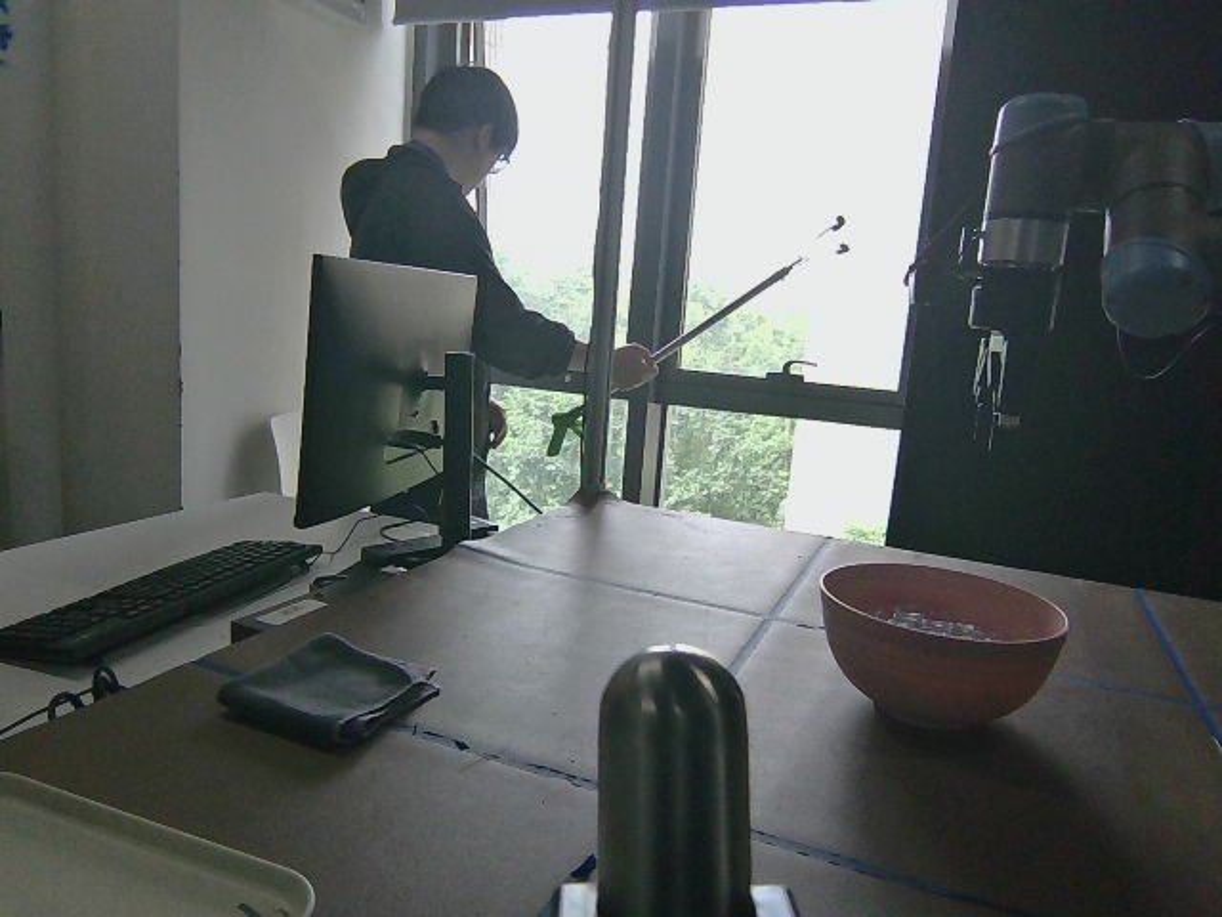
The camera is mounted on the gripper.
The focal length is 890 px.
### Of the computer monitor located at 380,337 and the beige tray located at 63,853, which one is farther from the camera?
computer monitor

